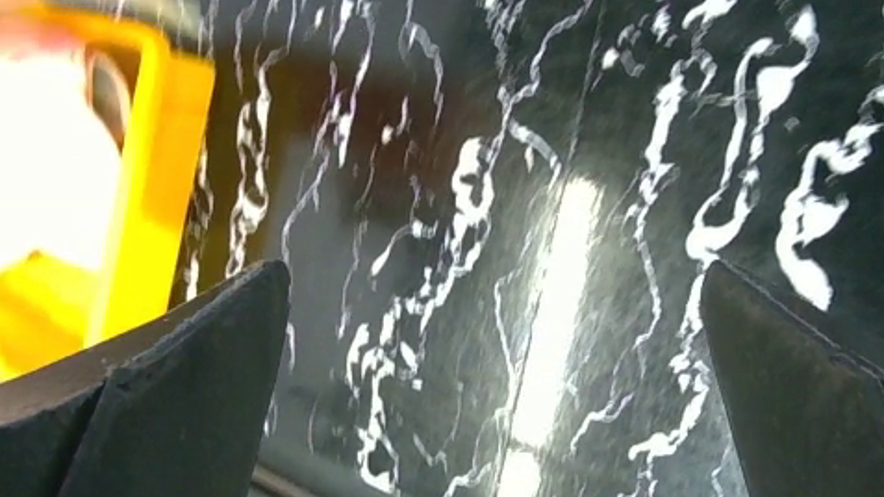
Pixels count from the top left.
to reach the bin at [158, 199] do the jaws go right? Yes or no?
no
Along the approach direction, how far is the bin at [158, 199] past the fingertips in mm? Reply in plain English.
Along the gripper's pointing direction, the bin at [158, 199] lies ahead of the fingertips by 206 millimetres.
